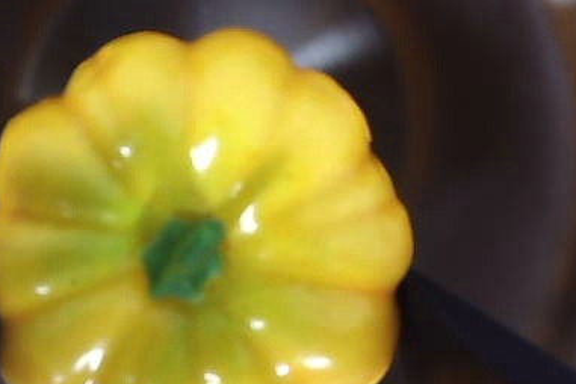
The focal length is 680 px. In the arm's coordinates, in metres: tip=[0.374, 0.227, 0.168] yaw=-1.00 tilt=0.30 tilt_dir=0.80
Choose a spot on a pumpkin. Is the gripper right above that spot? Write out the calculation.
Pumpkin: pixel (197, 248)
Where the gripper would land: (197, 294)
Gap right in the picture: about 0.002 m
Gap up in the picture: about 0.016 m
Picture right, in the arm's axes = (cos(yaw), sin(yaw)) = (cos(-1.00), sin(-1.00)) = (0.540, -0.841)
Picture up, in the arm's axes = (-sin(yaw), cos(yaw)) = (0.841, 0.540)
Move = gap right * picture right + gap up * picture up = 0.002 * (0.540, -0.841) + 0.016 * (0.841, 0.540) = (0.015, 0.007) m
Target = tip + move = (0.374, 0.227) + (0.015, 0.007) = (0.389, 0.234) m
Distance to move = sqrt(0.015^2 + 0.007^2) = 0.017 m
Lined up (within 0.02 m)? 0.017 < 0.02, so yes
